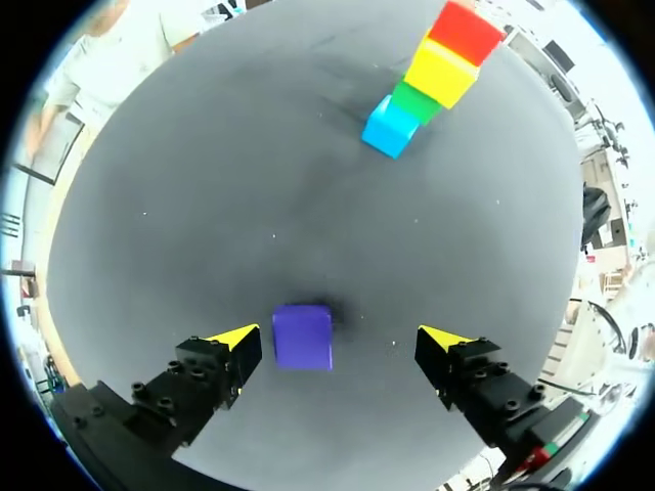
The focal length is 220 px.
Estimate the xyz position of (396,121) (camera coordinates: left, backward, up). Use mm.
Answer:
(-38, -118, 84)

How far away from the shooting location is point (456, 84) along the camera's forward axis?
0.237 ft

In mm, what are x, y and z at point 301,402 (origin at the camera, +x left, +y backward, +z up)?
(26, -125, -110)

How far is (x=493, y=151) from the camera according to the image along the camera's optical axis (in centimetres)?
16.3

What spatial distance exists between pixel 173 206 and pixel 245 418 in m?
0.17

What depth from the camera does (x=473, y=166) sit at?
0.516ft

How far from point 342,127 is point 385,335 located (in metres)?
0.16

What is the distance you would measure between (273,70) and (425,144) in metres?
0.16

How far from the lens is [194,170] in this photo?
133 mm

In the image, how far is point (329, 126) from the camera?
147 mm

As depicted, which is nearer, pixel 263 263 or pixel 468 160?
pixel 263 263

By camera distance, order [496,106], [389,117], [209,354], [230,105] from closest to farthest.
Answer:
[209,354]
[389,117]
[230,105]
[496,106]

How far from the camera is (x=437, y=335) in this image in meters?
0.09

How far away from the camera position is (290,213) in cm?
13.8

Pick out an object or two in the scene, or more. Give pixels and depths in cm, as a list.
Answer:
- purple cube (302,336): 10.4 cm
- table (206,205): 13.2 cm

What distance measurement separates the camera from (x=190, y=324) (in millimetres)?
123

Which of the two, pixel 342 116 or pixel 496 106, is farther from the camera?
pixel 496 106

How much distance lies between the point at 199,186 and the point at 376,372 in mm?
187
